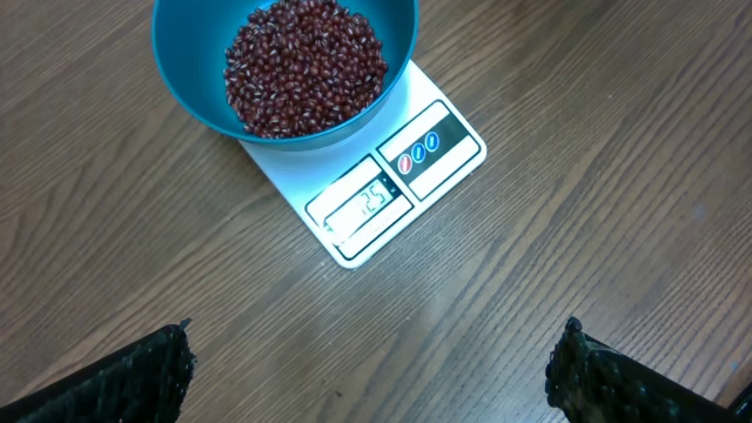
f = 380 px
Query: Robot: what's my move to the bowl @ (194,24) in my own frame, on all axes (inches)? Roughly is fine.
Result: 5 inches left, 3 inches up, 9 inches forward
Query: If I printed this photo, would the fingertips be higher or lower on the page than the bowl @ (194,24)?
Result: lower
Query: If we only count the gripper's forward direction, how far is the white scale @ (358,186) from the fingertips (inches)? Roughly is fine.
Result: about 8 inches
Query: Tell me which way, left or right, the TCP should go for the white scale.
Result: left
